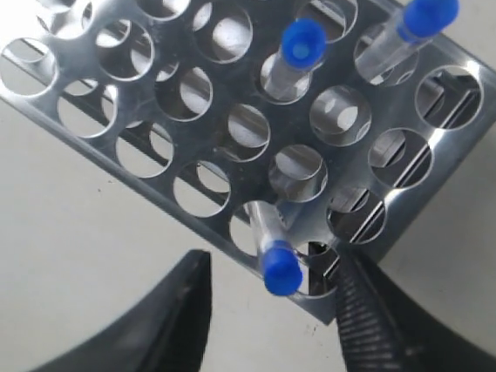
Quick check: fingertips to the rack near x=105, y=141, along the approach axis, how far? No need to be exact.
0.05 metres.
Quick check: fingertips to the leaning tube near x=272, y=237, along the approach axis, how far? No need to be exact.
0.02 metres.
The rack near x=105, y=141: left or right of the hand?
Left.
